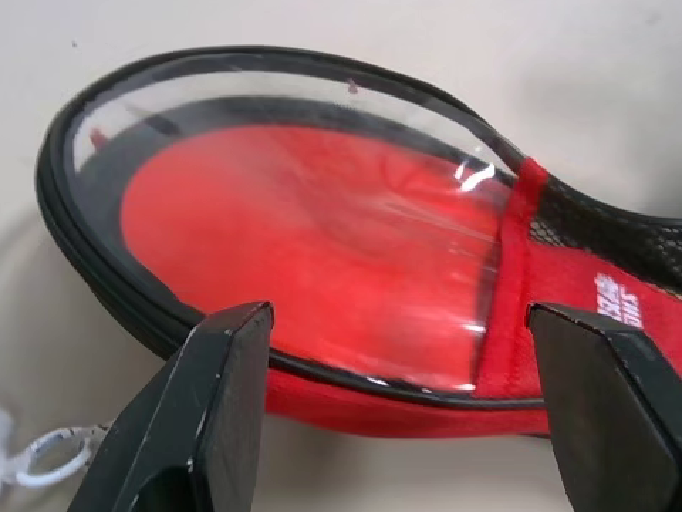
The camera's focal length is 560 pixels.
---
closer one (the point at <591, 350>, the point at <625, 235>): the point at <591, 350>
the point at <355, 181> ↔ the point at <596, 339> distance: 13.6 centimeters
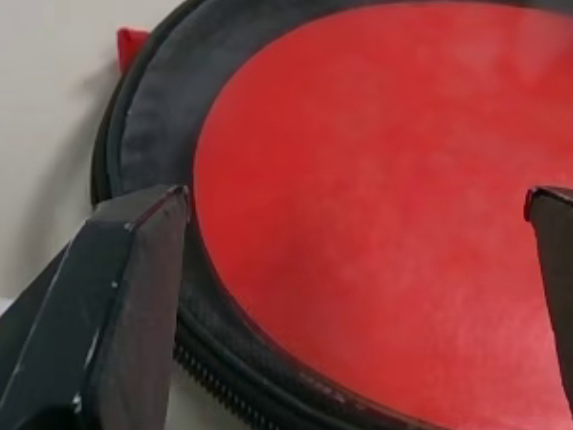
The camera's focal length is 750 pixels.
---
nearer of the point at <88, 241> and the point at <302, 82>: the point at <88, 241>
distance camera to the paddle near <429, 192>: 17.7 centimeters
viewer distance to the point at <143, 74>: 18.6 centimeters
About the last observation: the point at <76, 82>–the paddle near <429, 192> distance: 10.6 centimeters
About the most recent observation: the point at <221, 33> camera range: 20.0 centimeters
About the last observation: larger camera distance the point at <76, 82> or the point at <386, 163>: the point at <76, 82>
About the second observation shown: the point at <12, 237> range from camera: 18.4 centimeters
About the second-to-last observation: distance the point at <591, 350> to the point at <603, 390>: 0.7 centimeters
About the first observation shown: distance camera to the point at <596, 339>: 7.8 centimeters
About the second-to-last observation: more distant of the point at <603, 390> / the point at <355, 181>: the point at <355, 181>
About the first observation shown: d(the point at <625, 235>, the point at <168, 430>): 18.9 centimeters
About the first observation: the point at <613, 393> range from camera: 7.1 centimeters
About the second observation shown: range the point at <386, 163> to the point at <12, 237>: 9.2 centimeters
